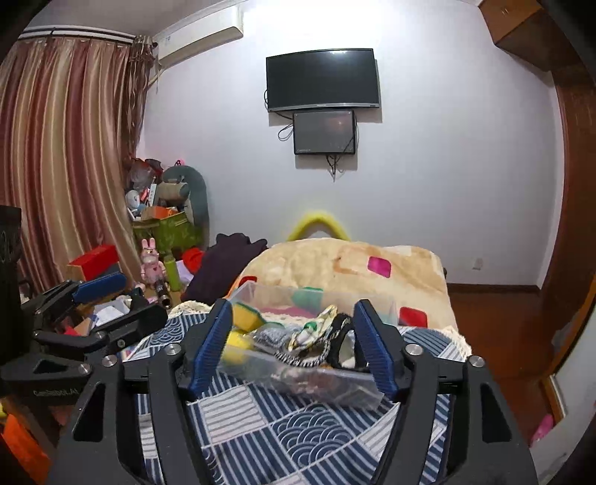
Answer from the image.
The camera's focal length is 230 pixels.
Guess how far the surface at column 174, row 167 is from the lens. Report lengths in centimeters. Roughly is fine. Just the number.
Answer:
165
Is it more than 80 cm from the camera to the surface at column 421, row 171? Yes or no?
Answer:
yes
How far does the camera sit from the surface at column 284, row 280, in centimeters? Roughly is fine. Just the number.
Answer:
72
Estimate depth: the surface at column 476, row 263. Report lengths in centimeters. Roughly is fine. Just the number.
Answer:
133
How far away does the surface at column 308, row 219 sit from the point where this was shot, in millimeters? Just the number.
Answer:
1575
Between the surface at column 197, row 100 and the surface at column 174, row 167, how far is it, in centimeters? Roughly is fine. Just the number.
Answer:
60
